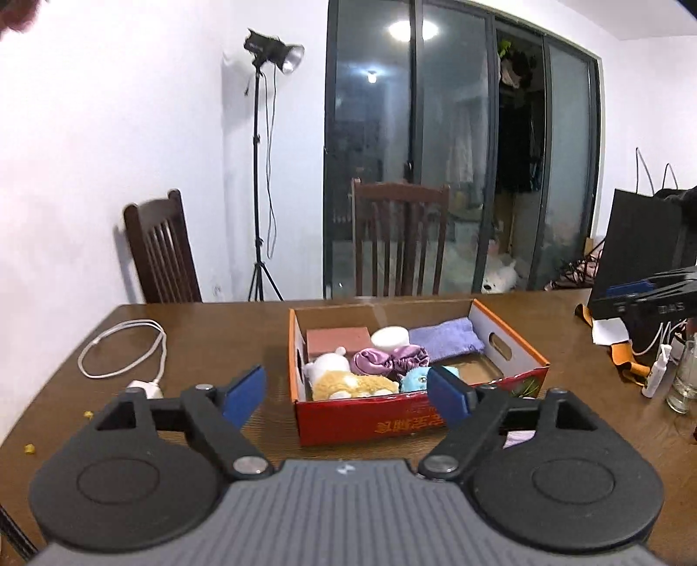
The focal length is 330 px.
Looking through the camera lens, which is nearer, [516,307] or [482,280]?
[516,307]

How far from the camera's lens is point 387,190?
1247 mm

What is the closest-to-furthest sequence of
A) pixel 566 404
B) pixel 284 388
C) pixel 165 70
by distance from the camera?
1. pixel 566 404
2. pixel 284 388
3. pixel 165 70

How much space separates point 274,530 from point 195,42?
1.555m

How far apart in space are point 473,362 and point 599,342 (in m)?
0.326

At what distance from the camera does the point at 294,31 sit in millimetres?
1449

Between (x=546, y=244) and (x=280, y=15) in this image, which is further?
(x=546, y=244)

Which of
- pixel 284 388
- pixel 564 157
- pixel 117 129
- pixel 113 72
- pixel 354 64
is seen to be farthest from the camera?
pixel 564 157

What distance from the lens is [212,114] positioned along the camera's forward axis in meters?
1.395

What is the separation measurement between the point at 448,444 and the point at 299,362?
0.378 m

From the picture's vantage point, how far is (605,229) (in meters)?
2.105

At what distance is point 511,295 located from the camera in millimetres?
758

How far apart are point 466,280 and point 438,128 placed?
1142 millimetres

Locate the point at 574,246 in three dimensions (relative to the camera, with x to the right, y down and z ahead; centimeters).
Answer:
(199.6, -39.4, 233.7)

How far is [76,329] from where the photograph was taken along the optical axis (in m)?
0.485

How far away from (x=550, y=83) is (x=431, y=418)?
8.771ft

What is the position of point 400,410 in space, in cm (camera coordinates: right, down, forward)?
(5.8, 12.8, 33.2)

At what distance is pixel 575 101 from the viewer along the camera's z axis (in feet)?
5.980

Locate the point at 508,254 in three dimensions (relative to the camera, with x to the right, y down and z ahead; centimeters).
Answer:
(173.5, -39.4, 319.2)

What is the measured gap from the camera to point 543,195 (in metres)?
2.132

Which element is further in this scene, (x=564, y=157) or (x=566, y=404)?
(x=564, y=157)

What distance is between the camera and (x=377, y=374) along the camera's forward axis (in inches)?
16.44

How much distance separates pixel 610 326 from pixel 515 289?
7.600ft
